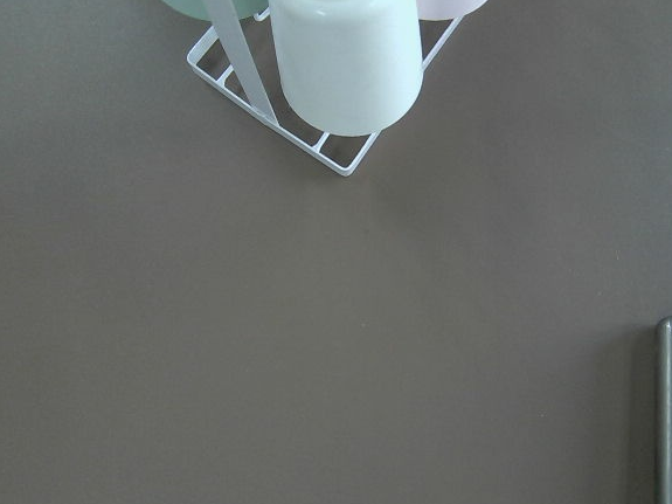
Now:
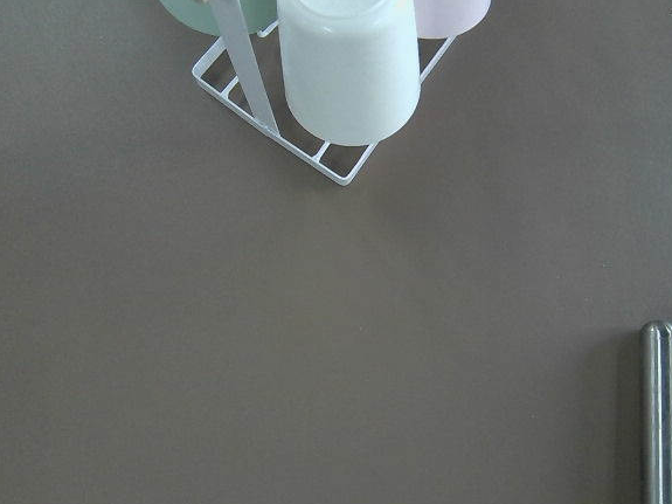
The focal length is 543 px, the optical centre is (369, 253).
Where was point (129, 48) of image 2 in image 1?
[122, 35]
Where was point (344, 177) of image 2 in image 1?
[345, 167]
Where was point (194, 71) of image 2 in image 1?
[189, 59]
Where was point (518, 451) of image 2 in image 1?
[527, 451]
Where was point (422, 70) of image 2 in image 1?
[426, 54]
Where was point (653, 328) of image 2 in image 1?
[670, 323]
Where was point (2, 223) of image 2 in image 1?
out of view
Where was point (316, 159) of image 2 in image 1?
[316, 149]
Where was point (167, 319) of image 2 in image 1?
[165, 316]
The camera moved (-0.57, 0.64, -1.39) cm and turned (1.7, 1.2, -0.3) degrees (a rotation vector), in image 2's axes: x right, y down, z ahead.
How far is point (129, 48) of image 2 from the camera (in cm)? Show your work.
Same point in image 1: (122, 35)
Lens distortion: small
With the camera's turn undone = (122, 35) rotated by (-1.7, -1.2, 0.3) degrees = (112, 50)
Parallax in x = 112 − 129 = -17 px
Pixels from centre = 112 − 369 = -257 px
Depth = (focal length × move right − pixels from centre × move ahead) / parallax = (543 × (-0.57) − (-257) × (-1.39)) / (-17) = (-309.51 − 357.23) / (-17) = -666.74 / (-17) = 39.2 cm
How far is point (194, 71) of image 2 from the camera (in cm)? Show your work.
Same point in image 1: (189, 59)
Lens distortion: small
With the camera's turn undone = (189, 59) rotated by (-1.7, -1.2, 0.3) degrees = (179, 75)
Parallax in x = 179 − 194 = -15 px
Pixels from centre = 179 − 369 = -190 px
Depth = (focal length × move right − pixels from centre × move ahead) / parallax = (543 × (-0.57) − (-190) × (-1.39)) / (-15) = (-309.51 − 264.1) / (-15) = -573.61 / (-15) = 38.2 cm
